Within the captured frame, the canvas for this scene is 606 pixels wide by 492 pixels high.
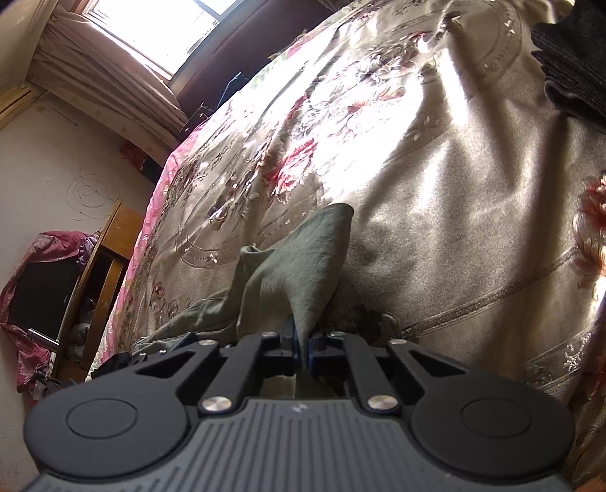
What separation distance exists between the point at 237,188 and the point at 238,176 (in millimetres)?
39

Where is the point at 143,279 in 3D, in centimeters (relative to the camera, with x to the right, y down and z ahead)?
(-38.6, 5.8, 62.2)

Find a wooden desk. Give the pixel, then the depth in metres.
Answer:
(110, 242), 1.296 metres

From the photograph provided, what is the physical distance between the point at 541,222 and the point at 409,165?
0.396 feet

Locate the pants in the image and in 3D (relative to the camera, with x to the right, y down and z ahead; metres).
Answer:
(303, 261), at (0.002, 0.003, 0.159)

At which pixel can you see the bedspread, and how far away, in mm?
(436, 189), 184 mm

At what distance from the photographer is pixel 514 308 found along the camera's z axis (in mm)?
115

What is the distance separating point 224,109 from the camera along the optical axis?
3.395 feet

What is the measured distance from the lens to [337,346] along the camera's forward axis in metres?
0.098

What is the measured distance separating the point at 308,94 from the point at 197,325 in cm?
40.3

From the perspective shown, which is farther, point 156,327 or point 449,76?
point 156,327

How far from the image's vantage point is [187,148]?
121.2 cm

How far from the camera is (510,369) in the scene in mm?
107

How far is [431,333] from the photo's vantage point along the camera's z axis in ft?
0.469

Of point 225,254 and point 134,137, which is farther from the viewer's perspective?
point 134,137

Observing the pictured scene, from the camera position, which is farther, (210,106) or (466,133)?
(210,106)

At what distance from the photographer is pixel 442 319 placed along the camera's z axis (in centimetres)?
14.2

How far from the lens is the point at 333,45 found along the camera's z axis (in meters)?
0.510

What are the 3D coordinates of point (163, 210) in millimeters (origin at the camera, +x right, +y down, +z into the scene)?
(-454, -151, 854)

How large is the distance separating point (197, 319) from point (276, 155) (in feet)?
0.831
